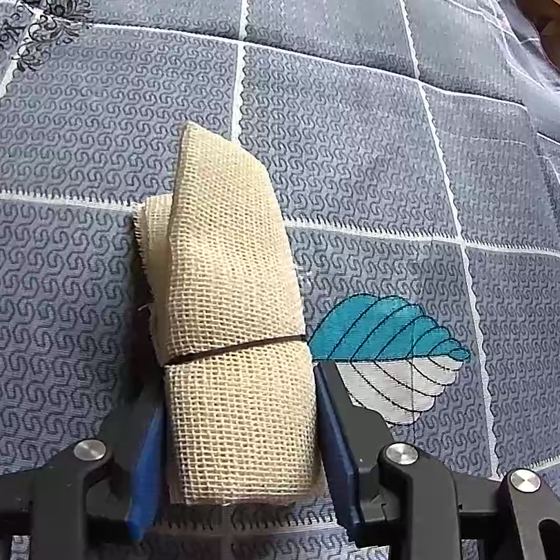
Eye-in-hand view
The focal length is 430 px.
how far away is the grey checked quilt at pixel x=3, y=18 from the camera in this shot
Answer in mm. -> The grey checked quilt at pixel x=3, y=18 sits about 157 mm away.
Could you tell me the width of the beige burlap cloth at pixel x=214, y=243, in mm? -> Probably around 40 mm.
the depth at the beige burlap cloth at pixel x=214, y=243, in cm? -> The depth is 11 cm.
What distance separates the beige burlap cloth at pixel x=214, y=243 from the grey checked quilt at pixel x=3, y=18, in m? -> Straight line: 0.16 m.
